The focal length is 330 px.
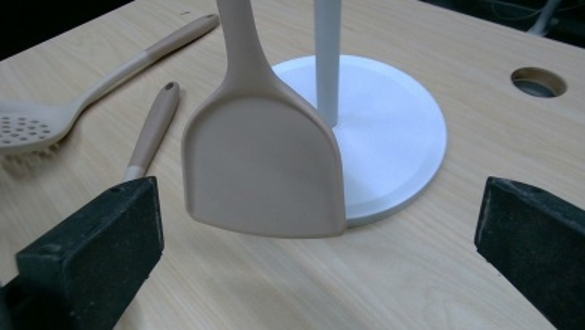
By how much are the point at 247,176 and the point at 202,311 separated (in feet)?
0.347

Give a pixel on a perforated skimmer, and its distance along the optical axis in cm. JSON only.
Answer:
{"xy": [20, 126], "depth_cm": 32.3}

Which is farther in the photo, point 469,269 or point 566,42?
point 566,42

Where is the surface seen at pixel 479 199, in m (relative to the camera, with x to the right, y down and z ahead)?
(0.145, 0.027, 0.252)

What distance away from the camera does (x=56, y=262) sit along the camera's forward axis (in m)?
0.052

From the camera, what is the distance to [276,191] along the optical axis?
17.7cm

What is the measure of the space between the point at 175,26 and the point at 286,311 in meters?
0.416

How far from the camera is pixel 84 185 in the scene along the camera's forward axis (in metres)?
0.291

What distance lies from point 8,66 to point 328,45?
446 mm

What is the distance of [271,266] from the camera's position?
0.231 meters

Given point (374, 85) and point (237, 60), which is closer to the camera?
point (237, 60)

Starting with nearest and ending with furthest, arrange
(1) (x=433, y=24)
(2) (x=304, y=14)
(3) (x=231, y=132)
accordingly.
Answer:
(3) (x=231, y=132) < (1) (x=433, y=24) < (2) (x=304, y=14)

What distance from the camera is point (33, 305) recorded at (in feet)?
0.172

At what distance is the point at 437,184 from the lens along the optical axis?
0.262m

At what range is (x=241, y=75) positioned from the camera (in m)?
0.146

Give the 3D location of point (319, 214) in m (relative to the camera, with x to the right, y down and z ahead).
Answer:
(0.015, 0.027, 0.180)

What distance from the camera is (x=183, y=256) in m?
0.241

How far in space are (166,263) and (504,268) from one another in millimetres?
217
